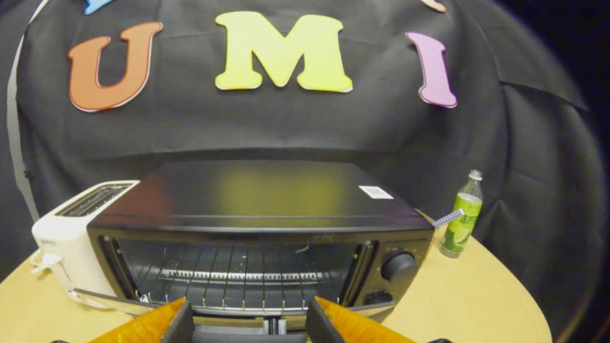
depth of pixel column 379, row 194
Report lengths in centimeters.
26.4

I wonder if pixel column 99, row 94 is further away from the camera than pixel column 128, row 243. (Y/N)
Y

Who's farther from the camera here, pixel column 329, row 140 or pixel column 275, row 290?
pixel column 329, row 140

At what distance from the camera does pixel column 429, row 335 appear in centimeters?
23.6

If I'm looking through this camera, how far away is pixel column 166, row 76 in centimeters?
50.8

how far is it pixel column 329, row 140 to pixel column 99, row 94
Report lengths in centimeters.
62.6

